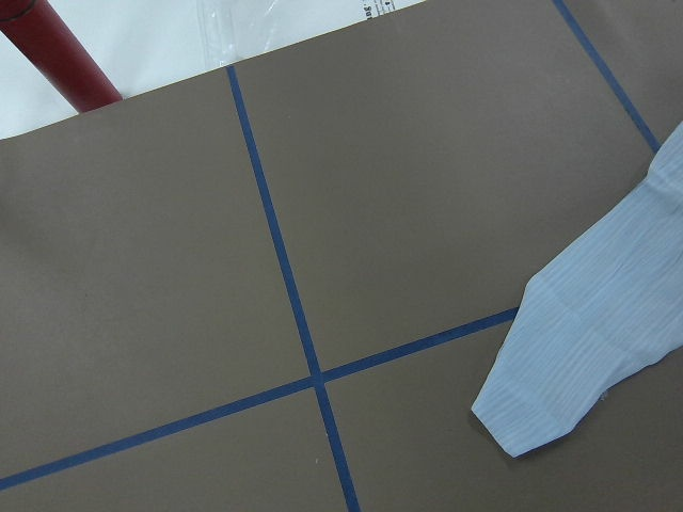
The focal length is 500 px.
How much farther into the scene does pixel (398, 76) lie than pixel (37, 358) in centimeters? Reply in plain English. About 8 centimetres.
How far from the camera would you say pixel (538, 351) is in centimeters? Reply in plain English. It's about 45 centimetres away.
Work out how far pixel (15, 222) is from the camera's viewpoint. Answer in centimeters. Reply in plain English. 56 centimetres.
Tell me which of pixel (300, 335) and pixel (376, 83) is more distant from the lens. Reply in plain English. Pixel (376, 83) is the more distant one.
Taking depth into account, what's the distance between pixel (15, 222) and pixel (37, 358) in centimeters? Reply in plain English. Best guess: 17 centimetres.
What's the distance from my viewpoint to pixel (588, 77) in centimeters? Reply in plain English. About 55 centimetres from the camera.
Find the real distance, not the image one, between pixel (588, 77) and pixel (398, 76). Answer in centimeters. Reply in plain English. I get 21 centimetres.
